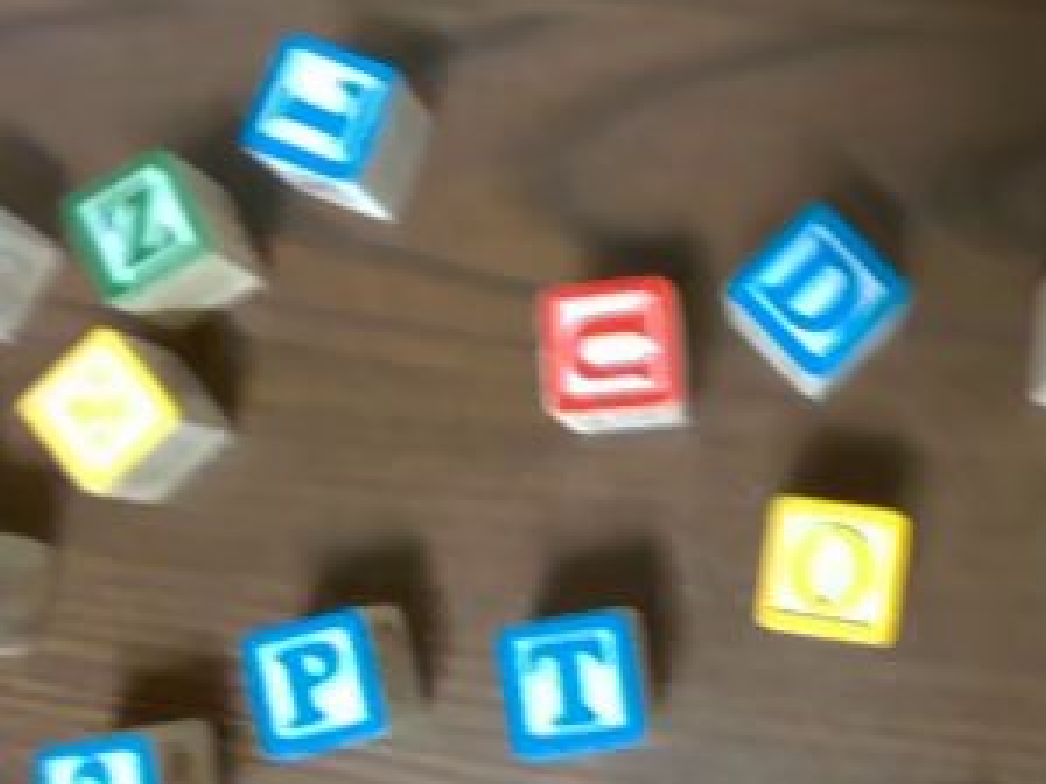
The true width of the yellow-framed cube is 3.2 cm.
Along the camera's viewing axis, the yellow-framed cube is 25.3 cm out.
